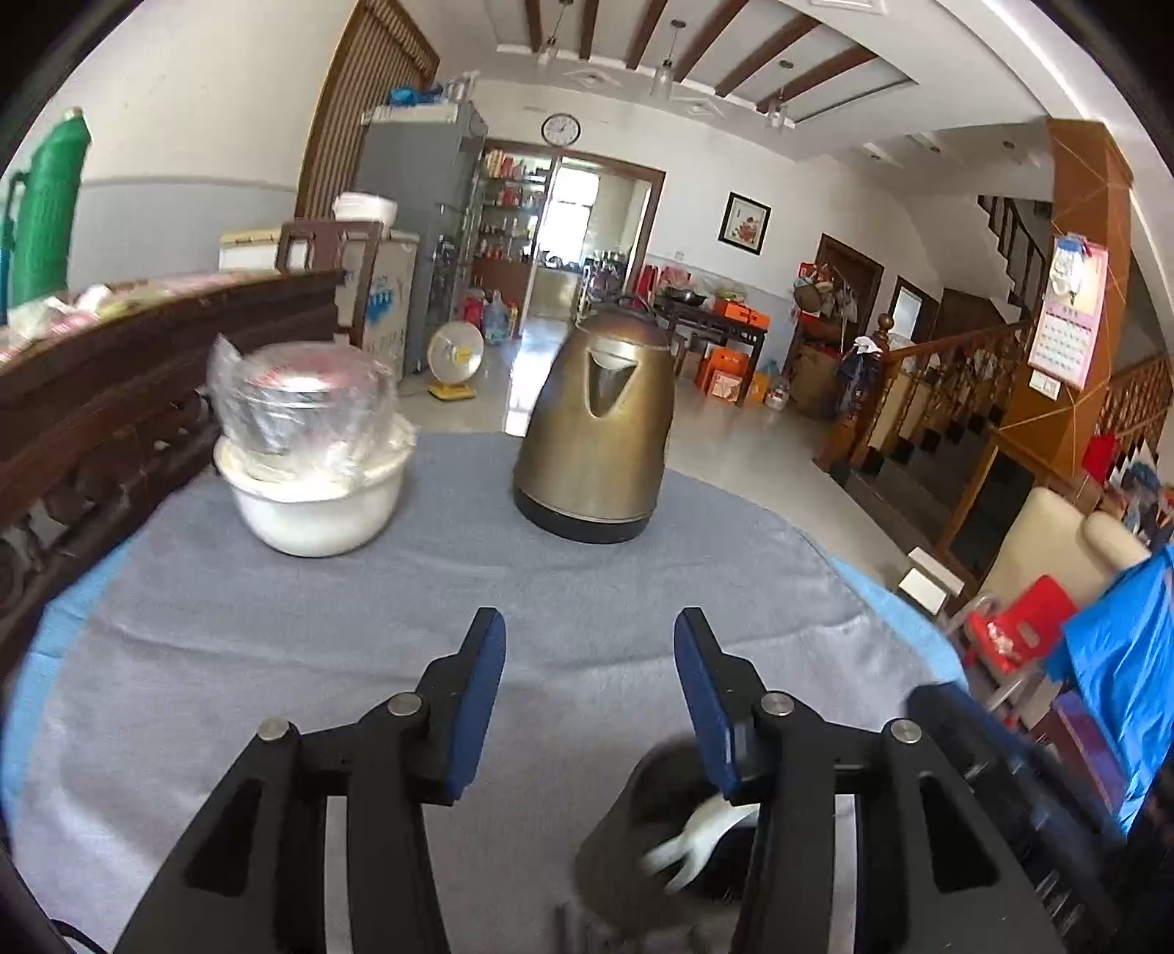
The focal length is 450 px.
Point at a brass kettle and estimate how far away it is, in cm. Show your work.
Position in the image: (598, 426)
Edges: (570, 539), (635, 312)
Apparent size = sqrt((635 - 570)^2 + (539 - 312)^2) = 236 px
Physical size: about 23.1 cm
Distance from the camera = focal length * physical size / apparent size = 450 * 23.1 / 236 = 44.0 cm
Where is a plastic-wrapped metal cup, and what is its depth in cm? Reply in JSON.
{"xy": [307, 456], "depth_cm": 27.8}
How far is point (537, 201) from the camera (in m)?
3.344
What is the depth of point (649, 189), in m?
3.287
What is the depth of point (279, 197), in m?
1.277
